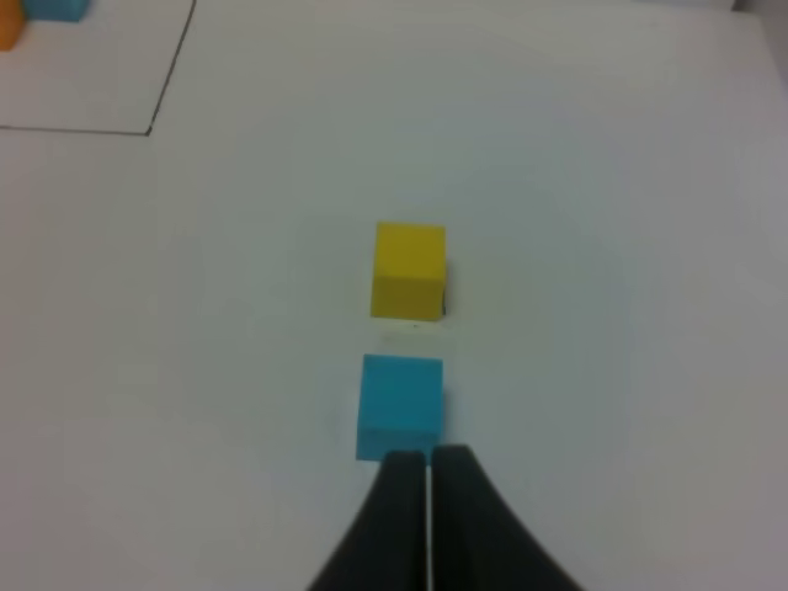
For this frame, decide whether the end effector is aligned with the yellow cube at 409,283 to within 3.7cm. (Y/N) N
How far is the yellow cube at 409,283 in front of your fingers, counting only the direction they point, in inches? 10.9in ahead.
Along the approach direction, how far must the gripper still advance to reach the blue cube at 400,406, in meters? Roughly 0.208m ahead of the tips.
